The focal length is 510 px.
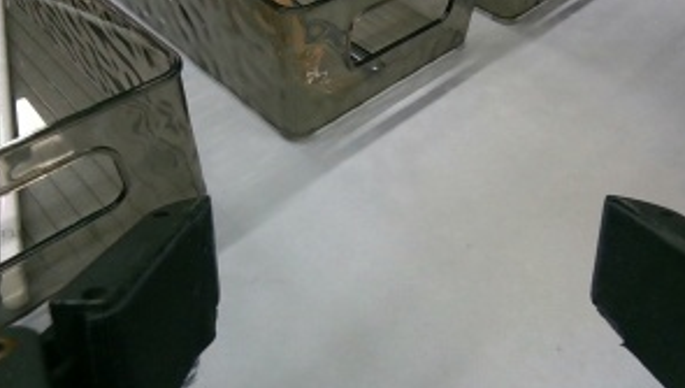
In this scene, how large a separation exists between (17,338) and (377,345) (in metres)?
0.147

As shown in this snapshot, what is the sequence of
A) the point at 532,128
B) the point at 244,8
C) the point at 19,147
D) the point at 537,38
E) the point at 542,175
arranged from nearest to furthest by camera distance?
the point at 19,147 < the point at 244,8 < the point at 542,175 < the point at 532,128 < the point at 537,38

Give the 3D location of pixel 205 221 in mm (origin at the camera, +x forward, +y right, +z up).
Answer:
(91, -24, -5)

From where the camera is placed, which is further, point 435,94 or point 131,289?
point 435,94

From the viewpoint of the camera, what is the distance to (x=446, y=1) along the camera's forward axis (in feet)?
0.938

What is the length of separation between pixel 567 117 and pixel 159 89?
223 mm

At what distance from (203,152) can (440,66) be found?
0.154 m

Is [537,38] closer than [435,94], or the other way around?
[435,94]

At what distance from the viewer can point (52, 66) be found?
11.53 inches

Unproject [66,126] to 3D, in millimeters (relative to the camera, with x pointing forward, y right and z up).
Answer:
(161, -86, 21)

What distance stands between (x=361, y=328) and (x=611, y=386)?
0.098 metres

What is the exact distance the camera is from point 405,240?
0.227 m

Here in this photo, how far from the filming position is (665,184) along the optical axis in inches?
10.02

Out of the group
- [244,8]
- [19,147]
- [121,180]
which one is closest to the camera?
[19,147]

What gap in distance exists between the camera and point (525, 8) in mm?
351

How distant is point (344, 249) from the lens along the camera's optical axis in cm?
22.3

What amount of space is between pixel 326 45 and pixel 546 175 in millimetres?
130

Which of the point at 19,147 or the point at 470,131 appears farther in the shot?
the point at 470,131

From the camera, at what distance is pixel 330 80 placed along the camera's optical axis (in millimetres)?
249

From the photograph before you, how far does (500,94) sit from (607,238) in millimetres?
225

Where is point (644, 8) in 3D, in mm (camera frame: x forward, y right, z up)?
(372, 232, 143)

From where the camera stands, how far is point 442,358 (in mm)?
192

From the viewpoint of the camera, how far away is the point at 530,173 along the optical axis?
0.839 feet
